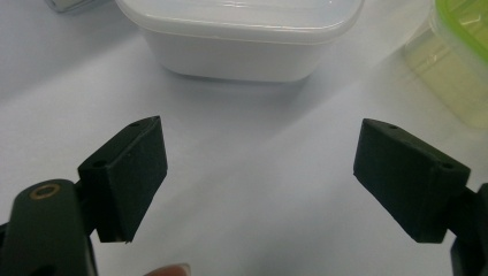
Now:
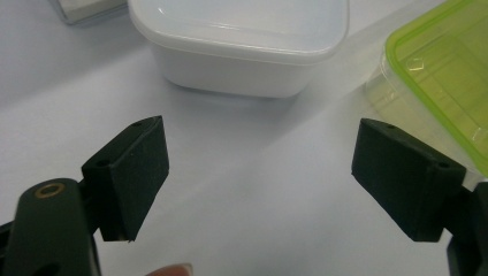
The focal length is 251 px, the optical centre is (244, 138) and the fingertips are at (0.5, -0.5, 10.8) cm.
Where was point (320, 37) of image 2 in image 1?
[331, 9]
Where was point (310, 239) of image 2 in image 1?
[317, 232]
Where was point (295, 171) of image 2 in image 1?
[304, 161]
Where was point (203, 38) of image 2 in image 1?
[197, 19]
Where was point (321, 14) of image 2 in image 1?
out of view
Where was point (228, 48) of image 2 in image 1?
[226, 29]
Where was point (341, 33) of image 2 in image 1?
[356, 3]
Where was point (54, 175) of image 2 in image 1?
[51, 175]
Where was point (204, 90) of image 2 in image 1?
[205, 77]
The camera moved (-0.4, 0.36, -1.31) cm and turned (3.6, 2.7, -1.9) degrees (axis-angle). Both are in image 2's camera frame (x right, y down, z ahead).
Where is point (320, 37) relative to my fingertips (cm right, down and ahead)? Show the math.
Match in image 1: (331, 9)
Lens distortion: small
With the camera's turn undone = (331, 9) rotated by (-3.6, -2.7, 1.9) degrees = (319, 33)
Parallax in y = 33 − 37 = -4 px, too small to triangulate
Depth by eye ≈ 13.6 cm
Right of the camera = (x − centre x) × depth / focal length = (320 − 244) × 13.6 / 251 = 4.1 cm
Down from the camera = (y − centre y) × depth / focal length = (37 − 138) × 13.6 / 251 = -5.5 cm
Offset = (right, down, depth) − fingertips = (4.1, -5.5, 13.6) − (0.5, -0.5, 10.8) = (3.6, -5.0, 2.8) cm
Between the fingers? no
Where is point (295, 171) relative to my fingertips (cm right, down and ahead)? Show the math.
Match in image 1: (304, 161)
Lens distortion: small
With the camera's turn undone = (304, 161) rotated by (-3.6, -2.7, 1.9) degrees = (291, 178)
Parallax in y = 178 − 171 = 7 px, too small to triangulate
Depth by eye ≈ 17.8 cm
Right of the camera = (x − centre x) × depth / focal length = (295 − 244) × 17.8 / 251 = 3.6 cm
Down from the camera = (y − centre y) × depth / focal length = (171 − 138) × 17.8 / 251 = 2.3 cm
Offset = (right, down, depth) − fingertips = (3.6, 2.3, 17.8) − (0.5, -0.5, 10.8) = (3.1, 2.8, 7.0) cm
Between the fingers? no
